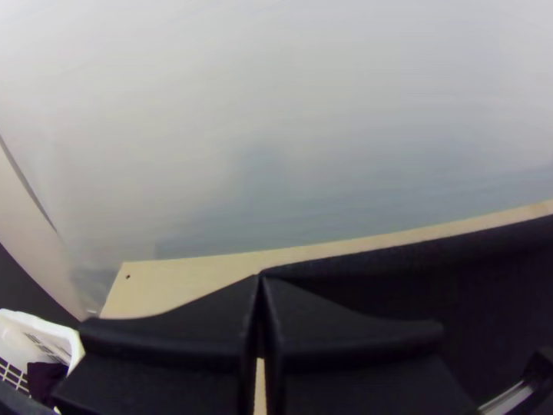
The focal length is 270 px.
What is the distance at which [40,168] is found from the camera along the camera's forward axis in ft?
1.280

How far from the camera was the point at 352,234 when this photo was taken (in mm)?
441

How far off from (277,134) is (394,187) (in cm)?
19.6

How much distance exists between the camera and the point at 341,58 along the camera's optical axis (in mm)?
274

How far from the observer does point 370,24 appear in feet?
0.797

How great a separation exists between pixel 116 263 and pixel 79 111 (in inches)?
15.26

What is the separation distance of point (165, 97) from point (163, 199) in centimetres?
17.8

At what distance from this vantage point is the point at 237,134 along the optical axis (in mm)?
344

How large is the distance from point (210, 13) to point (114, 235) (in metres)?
0.466

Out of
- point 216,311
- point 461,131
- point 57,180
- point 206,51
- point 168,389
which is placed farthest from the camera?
point 57,180

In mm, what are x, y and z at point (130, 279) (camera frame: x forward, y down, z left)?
(308, 97, 194)

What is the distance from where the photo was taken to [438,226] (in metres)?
0.262

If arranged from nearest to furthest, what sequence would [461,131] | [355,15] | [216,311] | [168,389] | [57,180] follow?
1. [168,389]
2. [216,311]
3. [355,15]
4. [461,131]
5. [57,180]

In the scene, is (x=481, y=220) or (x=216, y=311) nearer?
(x=216, y=311)

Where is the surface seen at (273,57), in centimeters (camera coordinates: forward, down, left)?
(27.8, -17.8, 0.2)

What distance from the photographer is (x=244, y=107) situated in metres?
0.320

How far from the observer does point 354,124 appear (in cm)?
32.6

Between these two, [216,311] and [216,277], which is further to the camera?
[216,277]

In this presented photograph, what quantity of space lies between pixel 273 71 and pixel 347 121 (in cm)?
11.4

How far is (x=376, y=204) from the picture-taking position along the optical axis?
40.3cm

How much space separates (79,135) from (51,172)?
0.147 m

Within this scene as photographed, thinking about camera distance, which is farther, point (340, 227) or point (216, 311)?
point (340, 227)

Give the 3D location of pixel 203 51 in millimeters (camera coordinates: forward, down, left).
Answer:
(274, -190, 86)
